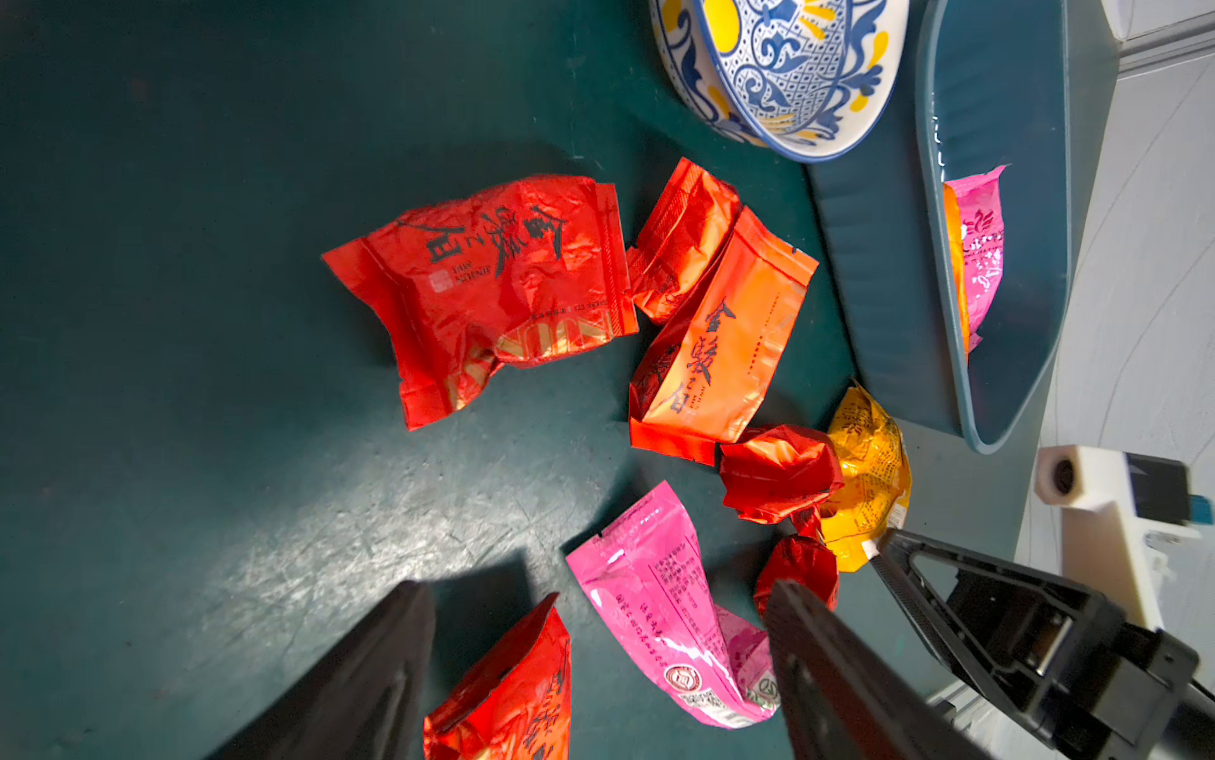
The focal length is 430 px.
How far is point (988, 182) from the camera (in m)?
0.245
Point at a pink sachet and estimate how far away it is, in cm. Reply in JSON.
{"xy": [702, 653], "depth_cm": 18.1}
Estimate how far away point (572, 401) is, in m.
0.174
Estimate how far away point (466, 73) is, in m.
0.138
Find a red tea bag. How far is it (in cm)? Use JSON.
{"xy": [491, 280], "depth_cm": 12.5}
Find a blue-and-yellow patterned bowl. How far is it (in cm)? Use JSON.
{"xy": [782, 69], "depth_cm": 18.8}
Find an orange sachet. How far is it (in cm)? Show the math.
Location: (706, 370)
Edge pixels: (655, 450), (792, 247)
Size in pixels = √((792 - 655)² + (450 - 247)²) = 245 px
Real size ≈ 10.0 cm
Distance = focal length · real size / size in pixels = 430 · 10.0 / 245 = 17.6 cm
